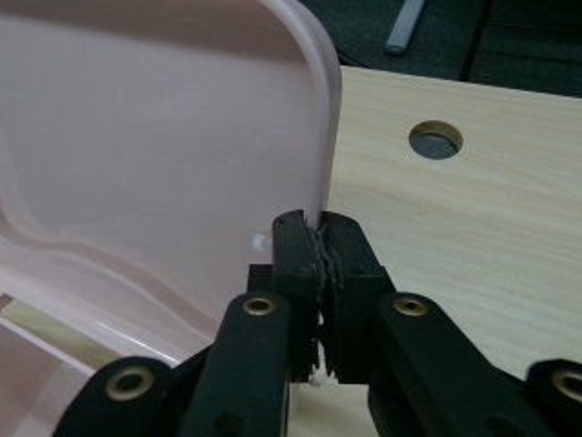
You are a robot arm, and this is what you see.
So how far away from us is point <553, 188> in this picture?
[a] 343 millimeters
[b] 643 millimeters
a
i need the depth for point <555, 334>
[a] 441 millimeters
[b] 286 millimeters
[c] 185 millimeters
b
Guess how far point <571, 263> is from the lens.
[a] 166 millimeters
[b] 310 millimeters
b
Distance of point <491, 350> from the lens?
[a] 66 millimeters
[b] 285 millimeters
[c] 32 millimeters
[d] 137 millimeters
b
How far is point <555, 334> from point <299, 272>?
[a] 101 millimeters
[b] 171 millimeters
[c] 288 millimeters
c
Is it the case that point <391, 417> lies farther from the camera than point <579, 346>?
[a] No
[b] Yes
a
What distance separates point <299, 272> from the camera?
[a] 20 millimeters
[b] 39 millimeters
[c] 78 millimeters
c
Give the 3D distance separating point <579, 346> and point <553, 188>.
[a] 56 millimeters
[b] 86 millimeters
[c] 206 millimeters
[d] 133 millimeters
d
